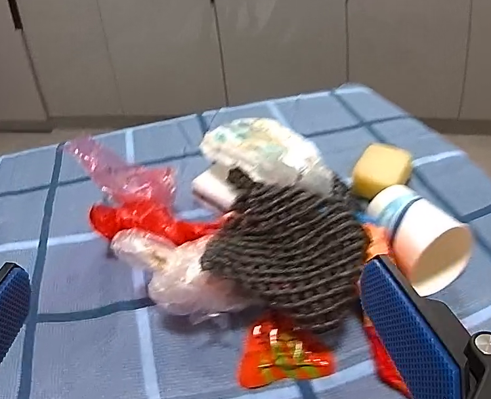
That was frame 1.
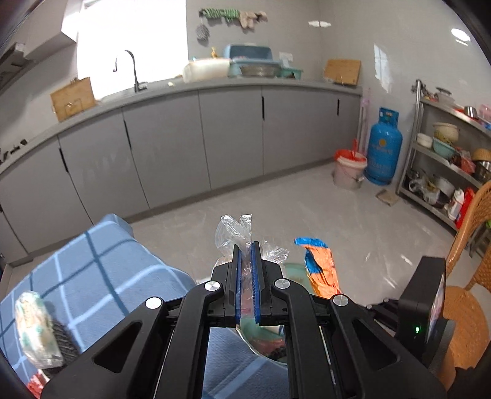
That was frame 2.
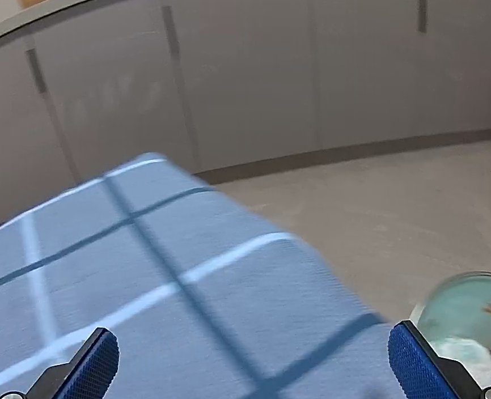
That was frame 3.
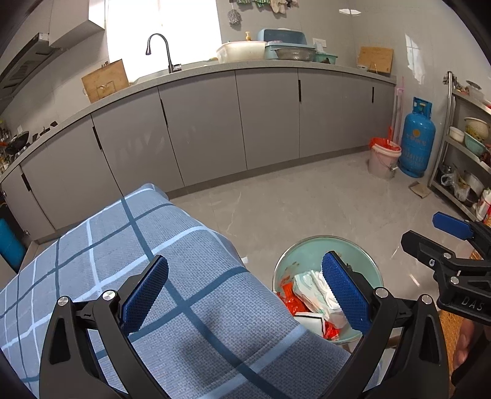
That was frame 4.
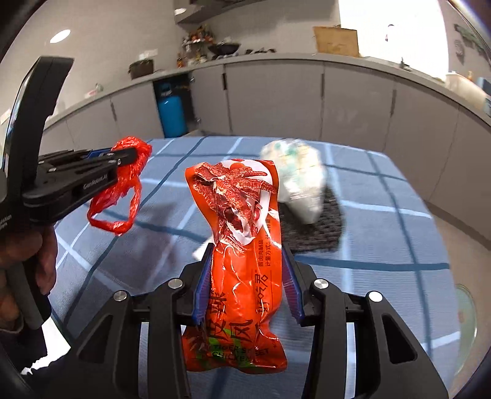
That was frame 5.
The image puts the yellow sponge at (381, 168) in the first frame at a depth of four hundred five millimetres.
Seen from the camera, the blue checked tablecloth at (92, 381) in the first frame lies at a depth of two hundred seventy-one millimetres.
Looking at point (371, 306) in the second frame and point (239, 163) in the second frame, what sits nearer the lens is point (371, 306) in the second frame.
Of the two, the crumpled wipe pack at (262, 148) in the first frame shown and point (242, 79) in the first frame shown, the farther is point (242, 79) in the first frame shown.
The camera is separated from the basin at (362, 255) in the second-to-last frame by three hundred eighteen millimetres.
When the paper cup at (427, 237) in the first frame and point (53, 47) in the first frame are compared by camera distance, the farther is point (53, 47) in the first frame.
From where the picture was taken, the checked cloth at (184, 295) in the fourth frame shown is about one hundred ninety-eight millimetres away.
